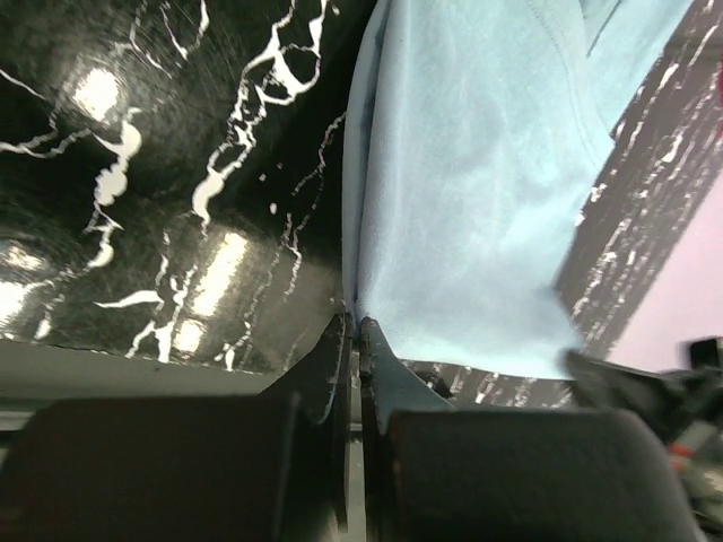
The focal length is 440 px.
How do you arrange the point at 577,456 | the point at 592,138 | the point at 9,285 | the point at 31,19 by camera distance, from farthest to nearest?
the point at 592,138
the point at 9,285
the point at 31,19
the point at 577,456

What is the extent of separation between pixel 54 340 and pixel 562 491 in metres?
0.178

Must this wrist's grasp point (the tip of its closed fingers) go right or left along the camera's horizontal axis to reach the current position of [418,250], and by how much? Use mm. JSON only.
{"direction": "right", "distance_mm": 33}

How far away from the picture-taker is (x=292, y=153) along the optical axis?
0.613ft

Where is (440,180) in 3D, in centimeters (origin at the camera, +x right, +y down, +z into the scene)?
(4.2, -5.2, 24.2)

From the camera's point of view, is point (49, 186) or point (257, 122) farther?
point (257, 122)

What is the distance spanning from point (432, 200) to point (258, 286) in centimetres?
10.5

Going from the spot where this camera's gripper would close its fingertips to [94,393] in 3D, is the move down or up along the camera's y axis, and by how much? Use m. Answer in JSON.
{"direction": "down", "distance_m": 0.028}

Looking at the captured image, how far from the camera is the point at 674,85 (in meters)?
0.422

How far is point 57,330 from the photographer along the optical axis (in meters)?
0.156

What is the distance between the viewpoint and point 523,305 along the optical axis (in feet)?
1.071

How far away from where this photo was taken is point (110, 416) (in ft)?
0.111

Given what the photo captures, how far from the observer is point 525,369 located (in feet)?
1.037

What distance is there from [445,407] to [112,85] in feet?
0.451

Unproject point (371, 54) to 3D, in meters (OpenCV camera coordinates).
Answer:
(0.003, -0.094, 0.186)

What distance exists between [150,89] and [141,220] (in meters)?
0.045

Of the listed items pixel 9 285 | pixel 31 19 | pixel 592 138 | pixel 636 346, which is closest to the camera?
pixel 31 19

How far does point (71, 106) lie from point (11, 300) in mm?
66

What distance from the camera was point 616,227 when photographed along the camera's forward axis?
48.1 cm

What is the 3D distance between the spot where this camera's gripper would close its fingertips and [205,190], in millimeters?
81

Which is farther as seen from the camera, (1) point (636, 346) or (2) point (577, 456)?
(1) point (636, 346)

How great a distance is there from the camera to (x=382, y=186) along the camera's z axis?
20.1 cm

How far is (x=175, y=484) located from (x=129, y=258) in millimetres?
150

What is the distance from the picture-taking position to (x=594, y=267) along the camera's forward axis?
0.489m

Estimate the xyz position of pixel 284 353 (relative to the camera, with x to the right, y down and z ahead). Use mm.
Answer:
(-42, 42, 235)

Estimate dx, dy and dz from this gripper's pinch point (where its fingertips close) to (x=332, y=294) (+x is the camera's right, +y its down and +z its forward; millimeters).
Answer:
(-15, -9, 89)

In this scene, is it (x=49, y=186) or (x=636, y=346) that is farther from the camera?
(x=636, y=346)
